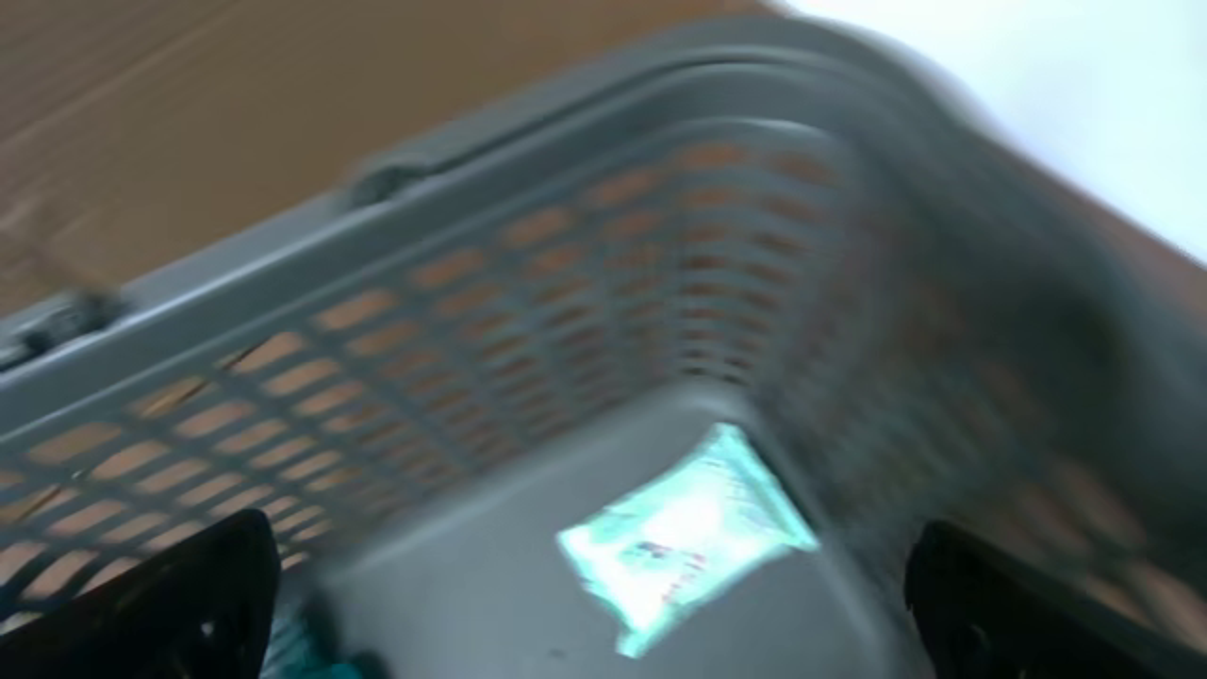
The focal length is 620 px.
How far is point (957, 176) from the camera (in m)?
0.17
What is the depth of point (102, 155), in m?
0.53
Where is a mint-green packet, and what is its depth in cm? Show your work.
Pixel: (689, 540)
Opposite edges: (590, 593), (775, 480)
Size in the image = √((775 − 590)² + (593 − 480)²) = 217 px
Physical size ≈ 13.1 cm
Depth = focal length × physical size ÷ size in the image = 620 × 13.1 ÷ 217 = 37.4 cm
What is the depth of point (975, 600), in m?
0.08
